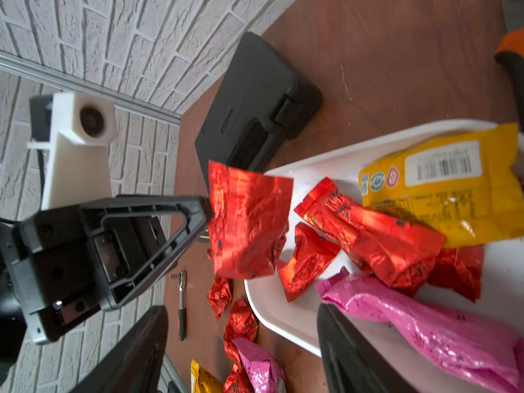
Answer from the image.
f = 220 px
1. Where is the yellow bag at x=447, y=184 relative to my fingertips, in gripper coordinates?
right: 4.4 inches, then up: 1.5 inches, then forward: 2.0 inches
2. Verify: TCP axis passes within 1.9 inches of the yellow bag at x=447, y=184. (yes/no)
no
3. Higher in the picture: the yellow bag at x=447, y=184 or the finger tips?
the yellow bag at x=447, y=184
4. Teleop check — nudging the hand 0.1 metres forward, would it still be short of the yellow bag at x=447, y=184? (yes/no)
no
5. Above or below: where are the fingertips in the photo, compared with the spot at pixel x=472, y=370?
above
